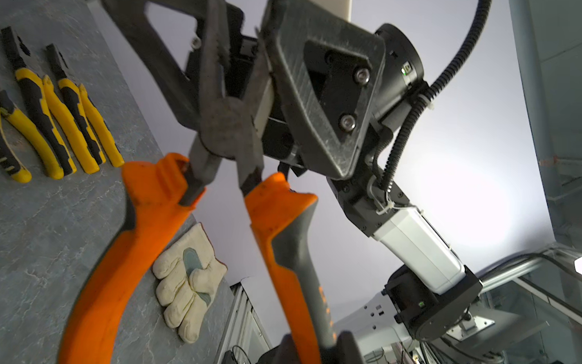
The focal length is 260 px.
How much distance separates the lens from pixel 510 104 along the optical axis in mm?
649

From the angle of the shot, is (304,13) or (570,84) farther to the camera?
(570,84)

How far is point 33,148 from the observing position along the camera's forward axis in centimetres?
32.7

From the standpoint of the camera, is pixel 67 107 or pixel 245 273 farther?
pixel 245 273

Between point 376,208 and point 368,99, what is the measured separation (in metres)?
0.152

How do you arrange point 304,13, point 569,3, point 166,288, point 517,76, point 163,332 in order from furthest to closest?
point 569,3
point 517,76
point 166,288
point 163,332
point 304,13

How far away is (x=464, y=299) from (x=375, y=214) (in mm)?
207

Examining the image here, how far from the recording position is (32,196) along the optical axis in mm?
301

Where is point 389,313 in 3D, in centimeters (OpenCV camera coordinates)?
(14.6, 18.1, 36.9)

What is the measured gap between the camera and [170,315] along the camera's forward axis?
15.95 inches

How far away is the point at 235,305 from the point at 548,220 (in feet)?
2.984

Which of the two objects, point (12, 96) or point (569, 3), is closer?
point (12, 96)

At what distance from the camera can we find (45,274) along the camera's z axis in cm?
27.8

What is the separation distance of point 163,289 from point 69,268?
13.7cm

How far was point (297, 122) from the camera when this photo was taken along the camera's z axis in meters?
0.100

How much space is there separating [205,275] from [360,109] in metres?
0.505

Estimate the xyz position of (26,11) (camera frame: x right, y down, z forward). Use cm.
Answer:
(-37.0, -22.2, 41.2)

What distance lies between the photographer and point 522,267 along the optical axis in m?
0.707

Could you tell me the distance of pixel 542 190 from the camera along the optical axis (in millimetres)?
694

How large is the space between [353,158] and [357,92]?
0.086 feet

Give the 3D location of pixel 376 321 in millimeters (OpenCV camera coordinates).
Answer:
(127, 193, 370)

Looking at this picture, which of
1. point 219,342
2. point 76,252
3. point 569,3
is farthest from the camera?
point 569,3

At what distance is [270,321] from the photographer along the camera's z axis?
777mm
